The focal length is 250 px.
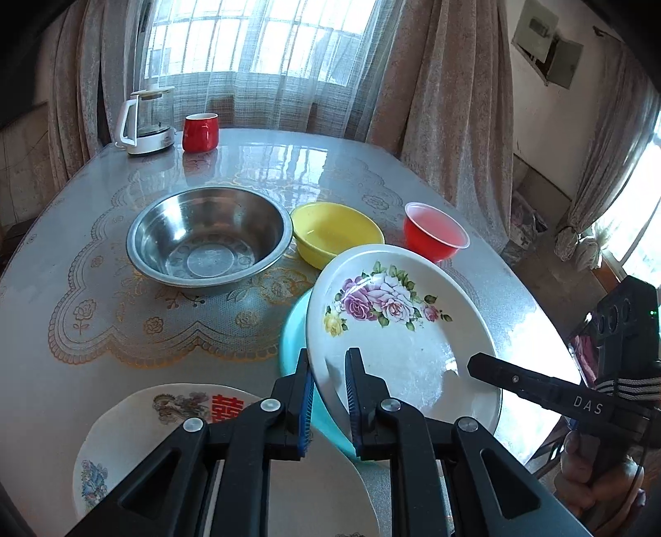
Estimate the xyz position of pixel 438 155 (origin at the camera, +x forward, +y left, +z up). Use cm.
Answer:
(86.1, -44.5, 54.0)

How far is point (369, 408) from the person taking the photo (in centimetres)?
7.8

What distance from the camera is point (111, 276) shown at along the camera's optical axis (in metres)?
0.209

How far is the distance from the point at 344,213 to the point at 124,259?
29.4 centimetres

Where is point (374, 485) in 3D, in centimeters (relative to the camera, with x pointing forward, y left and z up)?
(14.9, -3.6, -15.2)

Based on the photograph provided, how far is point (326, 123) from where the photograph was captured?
37.25 inches

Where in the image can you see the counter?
(83, 256)

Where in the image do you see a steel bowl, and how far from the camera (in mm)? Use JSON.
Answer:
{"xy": [208, 239], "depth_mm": 283}

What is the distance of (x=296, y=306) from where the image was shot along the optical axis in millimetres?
232

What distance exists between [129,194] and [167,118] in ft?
2.280

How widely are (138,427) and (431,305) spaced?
0.752ft

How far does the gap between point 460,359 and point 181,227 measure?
0.319 meters

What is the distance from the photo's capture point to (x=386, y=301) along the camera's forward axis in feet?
0.553

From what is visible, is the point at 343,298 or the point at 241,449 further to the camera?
the point at 343,298

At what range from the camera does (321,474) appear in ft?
0.417

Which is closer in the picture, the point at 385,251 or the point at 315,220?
the point at 385,251

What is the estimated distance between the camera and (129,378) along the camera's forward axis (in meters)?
0.152

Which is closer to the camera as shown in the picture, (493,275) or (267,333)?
(267,333)

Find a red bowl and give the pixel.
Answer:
(435,231)

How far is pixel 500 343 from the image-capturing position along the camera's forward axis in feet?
0.952

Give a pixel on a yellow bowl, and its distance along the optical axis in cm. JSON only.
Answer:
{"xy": [337, 233], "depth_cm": 33.9}

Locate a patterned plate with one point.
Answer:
(132, 438)
